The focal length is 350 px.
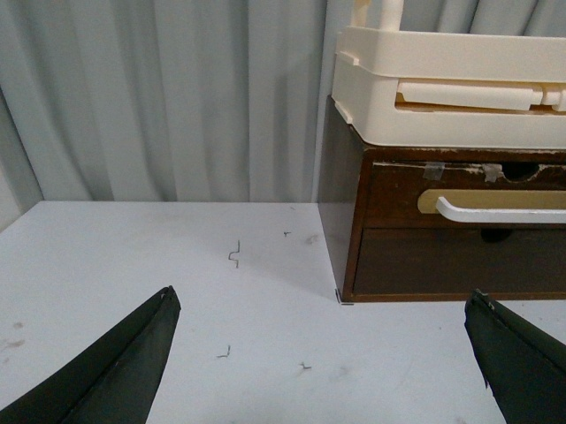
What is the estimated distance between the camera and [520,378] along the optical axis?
0.261 feet

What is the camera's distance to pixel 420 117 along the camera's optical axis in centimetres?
34.3

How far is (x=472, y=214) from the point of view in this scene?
0.357 m

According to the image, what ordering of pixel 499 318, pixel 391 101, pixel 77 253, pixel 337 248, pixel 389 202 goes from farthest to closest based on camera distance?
pixel 77 253, pixel 337 248, pixel 389 202, pixel 391 101, pixel 499 318

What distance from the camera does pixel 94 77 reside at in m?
0.559

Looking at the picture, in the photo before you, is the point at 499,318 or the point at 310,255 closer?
the point at 499,318

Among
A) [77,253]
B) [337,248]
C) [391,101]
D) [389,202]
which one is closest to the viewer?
[391,101]

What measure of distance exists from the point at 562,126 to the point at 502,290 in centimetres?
21.6

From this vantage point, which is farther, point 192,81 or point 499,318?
point 192,81

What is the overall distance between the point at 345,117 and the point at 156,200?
0.428 m

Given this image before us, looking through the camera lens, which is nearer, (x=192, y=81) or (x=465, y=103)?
(x=465, y=103)

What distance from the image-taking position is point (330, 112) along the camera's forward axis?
0.556 m

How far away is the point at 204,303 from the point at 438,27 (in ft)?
1.808

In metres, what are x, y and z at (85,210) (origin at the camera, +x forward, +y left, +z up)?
(0.658, 0.370, 0.012)

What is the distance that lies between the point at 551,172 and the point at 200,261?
45.8 centimetres

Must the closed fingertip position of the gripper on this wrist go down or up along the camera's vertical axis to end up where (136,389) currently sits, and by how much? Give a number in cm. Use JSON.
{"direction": "down", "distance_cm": 1.8}

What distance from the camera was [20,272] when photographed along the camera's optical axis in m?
0.507

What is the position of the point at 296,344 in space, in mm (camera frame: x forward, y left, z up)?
(405, -16, -147)

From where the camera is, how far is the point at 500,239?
414mm

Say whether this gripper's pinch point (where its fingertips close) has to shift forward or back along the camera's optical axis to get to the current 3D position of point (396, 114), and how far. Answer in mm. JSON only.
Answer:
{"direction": "forward", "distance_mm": 240}

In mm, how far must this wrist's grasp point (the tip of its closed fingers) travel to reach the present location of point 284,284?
397

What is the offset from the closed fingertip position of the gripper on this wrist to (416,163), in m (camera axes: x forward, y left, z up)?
(0.259, -0.128, 0.076)

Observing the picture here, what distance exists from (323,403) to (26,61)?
0.640m

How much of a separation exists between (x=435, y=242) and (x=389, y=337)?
0.125 m

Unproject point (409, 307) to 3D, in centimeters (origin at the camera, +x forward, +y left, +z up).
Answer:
(45.4, -16.3, -11.7)

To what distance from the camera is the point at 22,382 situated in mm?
358

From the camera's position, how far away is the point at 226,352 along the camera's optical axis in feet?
1.294
